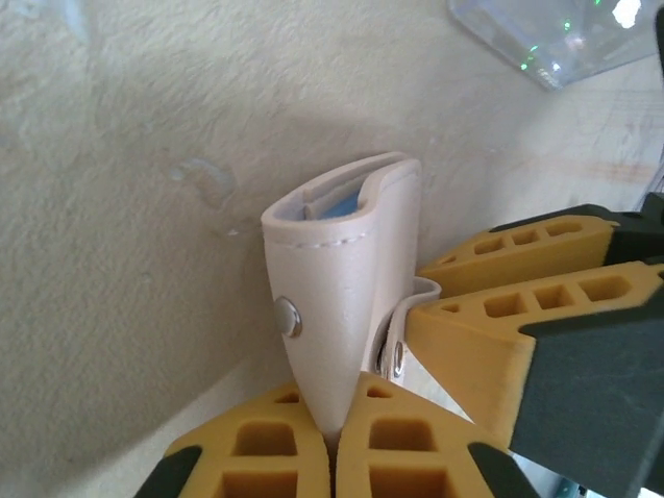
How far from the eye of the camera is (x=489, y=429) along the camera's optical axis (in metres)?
0.107

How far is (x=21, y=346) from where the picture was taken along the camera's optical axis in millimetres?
67

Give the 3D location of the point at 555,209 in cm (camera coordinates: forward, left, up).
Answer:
(25.5, -14.0, 2.5)

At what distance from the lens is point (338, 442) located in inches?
2.61

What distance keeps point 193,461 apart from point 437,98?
0.401 feet

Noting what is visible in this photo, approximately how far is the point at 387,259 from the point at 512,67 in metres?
0.113

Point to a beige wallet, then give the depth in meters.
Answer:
(342, 301), 0.061 meters

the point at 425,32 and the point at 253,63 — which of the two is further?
the point at 425,32

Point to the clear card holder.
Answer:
(550,35)

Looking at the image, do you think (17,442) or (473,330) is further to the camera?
(473,330)

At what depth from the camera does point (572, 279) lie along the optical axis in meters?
0.109

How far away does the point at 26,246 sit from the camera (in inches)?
2.50

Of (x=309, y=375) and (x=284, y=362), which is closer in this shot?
(x=309, y=375)

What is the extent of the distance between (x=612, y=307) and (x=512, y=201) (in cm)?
11.7

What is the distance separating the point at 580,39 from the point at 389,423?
0.736 feet

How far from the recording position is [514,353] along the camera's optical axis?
0.095 m

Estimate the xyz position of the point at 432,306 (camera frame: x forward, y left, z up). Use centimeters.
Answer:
(12.3, -3.0, -1.7)

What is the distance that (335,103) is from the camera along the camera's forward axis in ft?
0.335

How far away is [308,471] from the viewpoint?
5.8 cm
